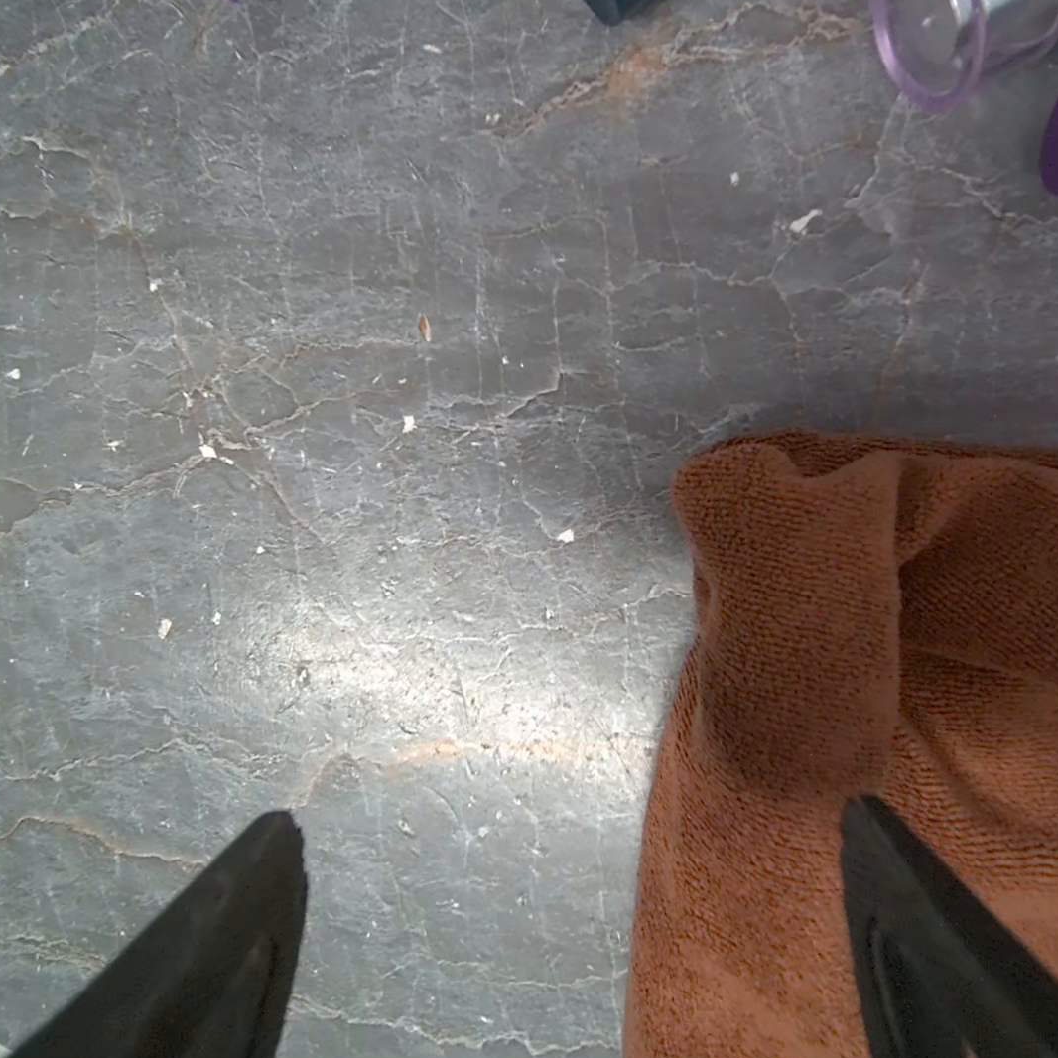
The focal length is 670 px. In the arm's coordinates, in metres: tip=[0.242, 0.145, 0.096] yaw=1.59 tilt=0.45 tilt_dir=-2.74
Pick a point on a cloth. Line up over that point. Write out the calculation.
Cloth: at (1016, 686)
Going straight down, the gripper lands at: (627, 679)
Gap right in the image ≈ 0.083 m
Gap up in the image ≈ 0.012 m
Image right, in the arm's axes = (cos(yaw), sin(yaw)) = (cos(1.59), sin(1.59)) = (-0.019, 1.000)
Image up, in the arm's axes = (-sin(yaw), cos(yaw)) = (-1.000, -0.019)
Move = gap right × image right + gap up × image up = 0.083 × (-0.019, 1.000) + 0.012 × (-1.000, -0.019) = (-0.014, 0.083) m
Goal = tip + move = (0.242, 0.145) + (-0.014, 0.083) = (0.228, 0.228) m
Length of the move = √((-0.014)² + 0.083²) = 0.084 m
Lined up before the move (within 0.02 m)? 0.084 ≥ 0.02, so no
